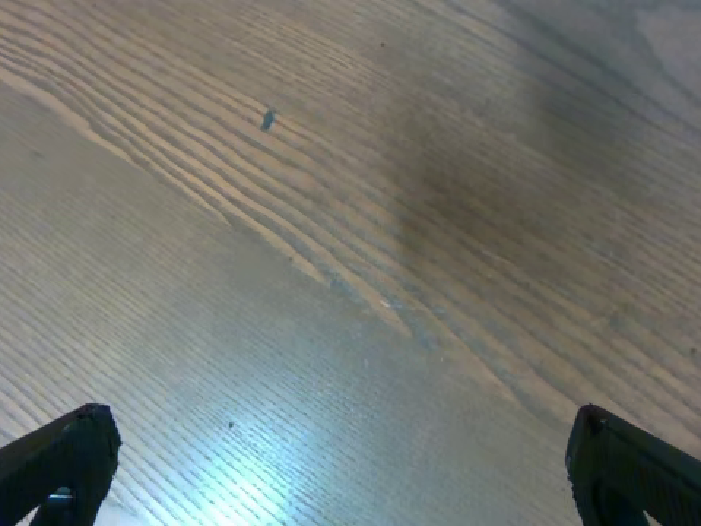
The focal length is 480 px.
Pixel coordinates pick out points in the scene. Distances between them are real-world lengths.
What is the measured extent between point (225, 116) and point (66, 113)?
117 millimetres

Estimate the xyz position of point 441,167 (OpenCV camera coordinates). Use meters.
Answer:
(0.058, -0.061, 0.305)

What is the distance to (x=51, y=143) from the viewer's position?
0.325 meters

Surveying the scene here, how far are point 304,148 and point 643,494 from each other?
27.6cm

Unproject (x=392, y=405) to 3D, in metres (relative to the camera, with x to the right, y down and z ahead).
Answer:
(0.025, 0.085, 0.284)

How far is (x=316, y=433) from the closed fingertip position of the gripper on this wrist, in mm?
202

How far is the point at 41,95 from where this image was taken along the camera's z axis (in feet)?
1.087

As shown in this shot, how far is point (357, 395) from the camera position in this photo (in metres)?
0.286

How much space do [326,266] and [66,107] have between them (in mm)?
221

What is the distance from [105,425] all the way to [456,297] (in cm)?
22.8

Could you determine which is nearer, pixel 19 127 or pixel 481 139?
pixel 481 139

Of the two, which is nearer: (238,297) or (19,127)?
(238,297)

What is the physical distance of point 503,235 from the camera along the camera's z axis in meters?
0.295

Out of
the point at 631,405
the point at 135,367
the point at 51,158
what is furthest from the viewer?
the point at 51,158

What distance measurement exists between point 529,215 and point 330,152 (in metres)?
0.131

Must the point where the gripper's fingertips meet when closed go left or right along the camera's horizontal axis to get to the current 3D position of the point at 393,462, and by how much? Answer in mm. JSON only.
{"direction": "right", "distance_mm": 30}

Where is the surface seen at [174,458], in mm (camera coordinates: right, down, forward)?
(-109, 120, 287)

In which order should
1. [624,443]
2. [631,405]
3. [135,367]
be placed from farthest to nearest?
[135,367] > [631,405] > [624,443]

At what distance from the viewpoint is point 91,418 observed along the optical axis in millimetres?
88

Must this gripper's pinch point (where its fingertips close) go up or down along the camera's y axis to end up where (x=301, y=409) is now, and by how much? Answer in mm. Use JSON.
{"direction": "down", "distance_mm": 55}

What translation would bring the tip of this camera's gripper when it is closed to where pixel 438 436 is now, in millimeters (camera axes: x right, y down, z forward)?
(56, 68, 185)

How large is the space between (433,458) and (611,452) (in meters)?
0.216

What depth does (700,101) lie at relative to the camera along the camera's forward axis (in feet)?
0.989

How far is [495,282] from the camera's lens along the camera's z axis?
0.291m

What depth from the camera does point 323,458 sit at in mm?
282

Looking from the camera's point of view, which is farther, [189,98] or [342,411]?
[189,98]

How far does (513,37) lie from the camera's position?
316mm
